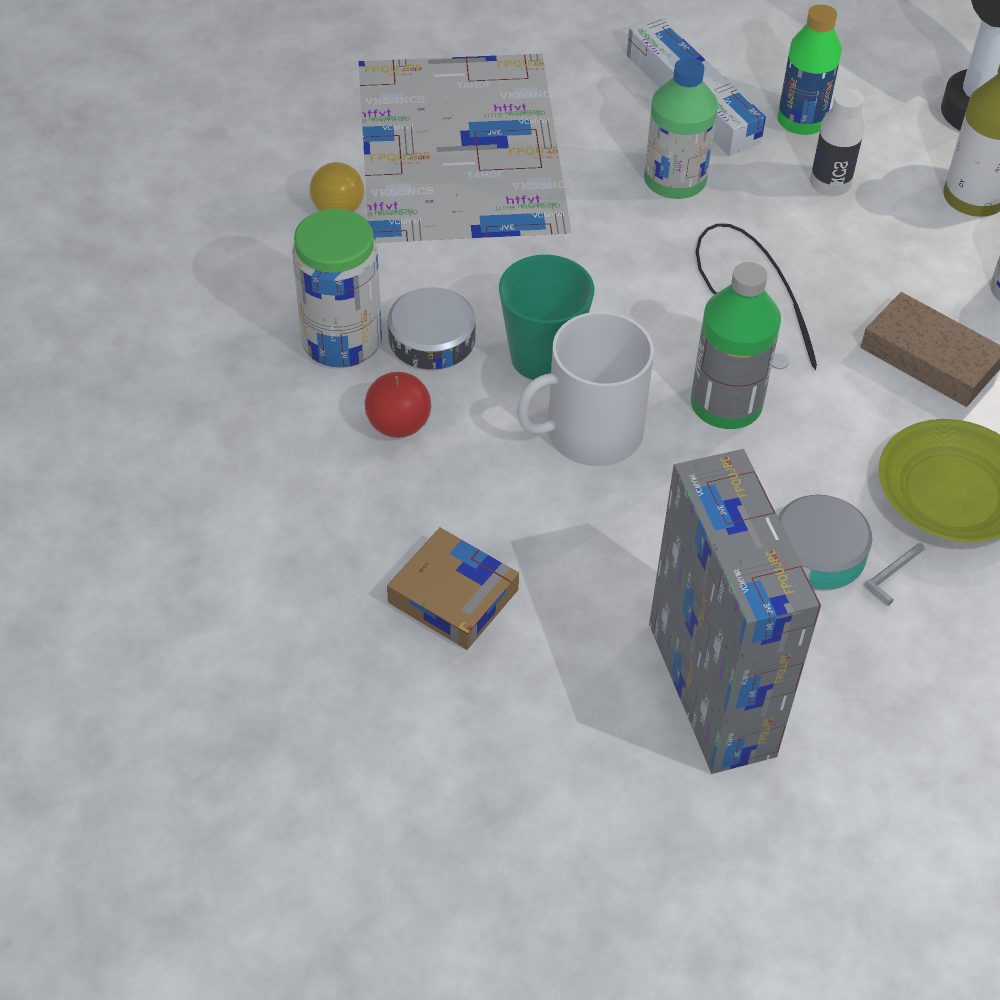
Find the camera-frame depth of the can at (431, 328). 5.4 ft.
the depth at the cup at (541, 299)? 5.5 ft.
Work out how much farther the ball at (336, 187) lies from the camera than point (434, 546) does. 0.8 ft.
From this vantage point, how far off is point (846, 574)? 4.9 ft.
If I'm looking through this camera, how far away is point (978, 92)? 5.7 ft.
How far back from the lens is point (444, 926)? 4.3 ft.
